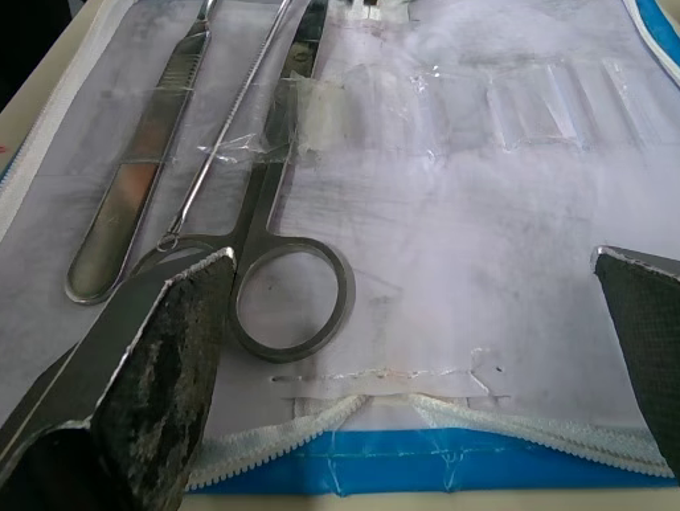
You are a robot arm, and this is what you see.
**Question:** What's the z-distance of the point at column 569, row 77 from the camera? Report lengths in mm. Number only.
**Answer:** 129

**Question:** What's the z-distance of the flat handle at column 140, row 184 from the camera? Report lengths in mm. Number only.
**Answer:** 120

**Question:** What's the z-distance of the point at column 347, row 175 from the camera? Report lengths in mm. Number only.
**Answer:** 115

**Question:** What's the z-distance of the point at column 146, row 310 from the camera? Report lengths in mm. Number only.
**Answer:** 68

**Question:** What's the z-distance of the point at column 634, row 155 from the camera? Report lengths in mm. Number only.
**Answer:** 111

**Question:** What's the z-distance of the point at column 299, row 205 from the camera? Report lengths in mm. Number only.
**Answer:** 110

